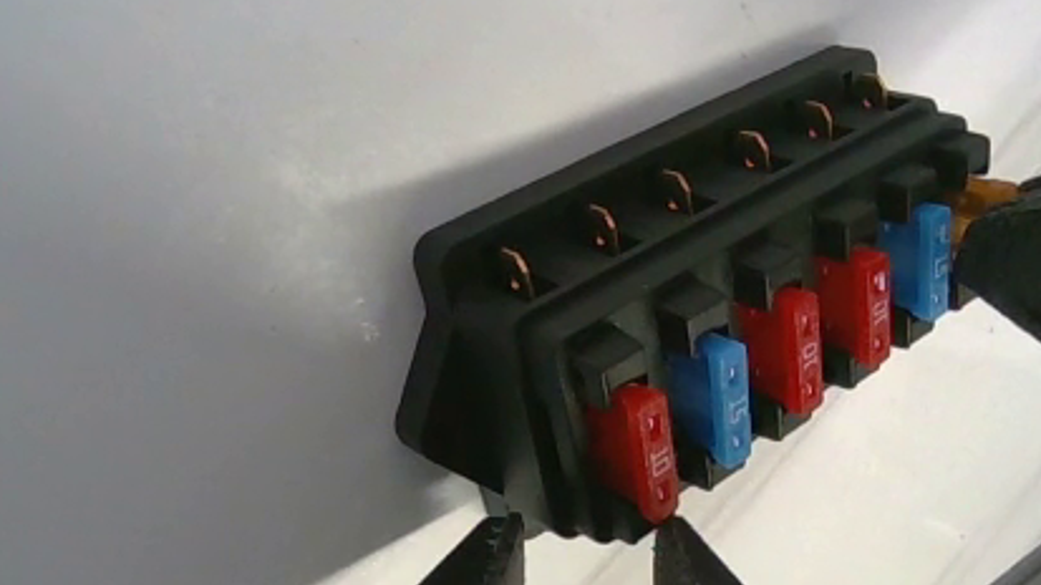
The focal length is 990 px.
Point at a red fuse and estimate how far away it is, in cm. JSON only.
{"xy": [633, 455], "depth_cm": 12.6}
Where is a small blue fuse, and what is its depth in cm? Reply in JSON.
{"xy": [707, 392], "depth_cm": 13.1}
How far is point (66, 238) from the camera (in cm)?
10.8
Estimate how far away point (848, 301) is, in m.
0.148
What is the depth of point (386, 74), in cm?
12.5
